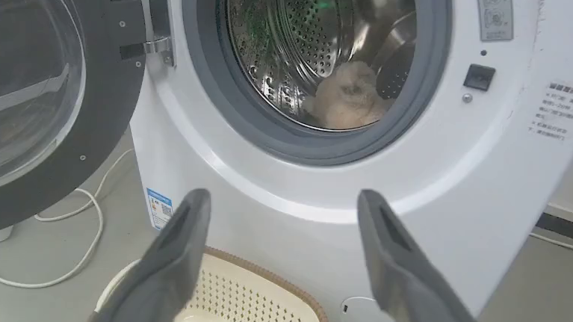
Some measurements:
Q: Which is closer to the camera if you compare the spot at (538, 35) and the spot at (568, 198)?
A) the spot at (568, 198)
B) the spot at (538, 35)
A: B
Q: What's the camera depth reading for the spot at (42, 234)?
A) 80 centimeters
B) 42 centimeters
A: A
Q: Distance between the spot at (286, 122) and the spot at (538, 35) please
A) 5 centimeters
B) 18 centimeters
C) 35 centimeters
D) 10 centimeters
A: C
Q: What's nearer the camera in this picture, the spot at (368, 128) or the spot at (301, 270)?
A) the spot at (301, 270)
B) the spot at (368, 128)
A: B
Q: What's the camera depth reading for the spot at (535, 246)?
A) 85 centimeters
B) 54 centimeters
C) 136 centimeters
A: A
